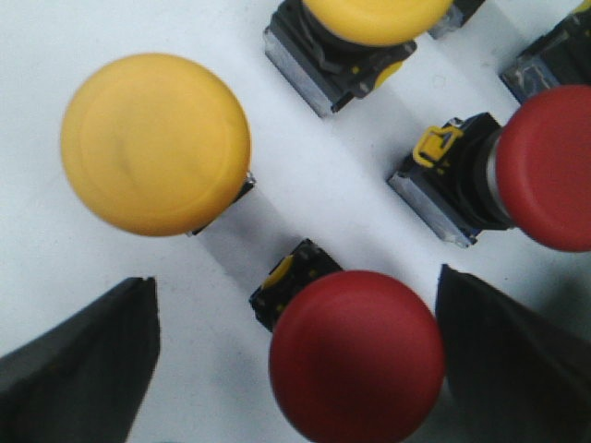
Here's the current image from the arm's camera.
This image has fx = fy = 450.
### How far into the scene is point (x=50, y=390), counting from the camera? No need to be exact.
I'd say 7 cm.

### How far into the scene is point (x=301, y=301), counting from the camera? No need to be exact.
I'd say 10 cm.

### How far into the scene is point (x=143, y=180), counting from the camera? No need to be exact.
I'd say 9 cm.

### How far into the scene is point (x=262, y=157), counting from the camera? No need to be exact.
I'd say 17 cm.

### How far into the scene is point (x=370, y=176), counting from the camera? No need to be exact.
I'd say 17 cm.

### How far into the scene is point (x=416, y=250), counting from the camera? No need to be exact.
I'd say 17 cm.

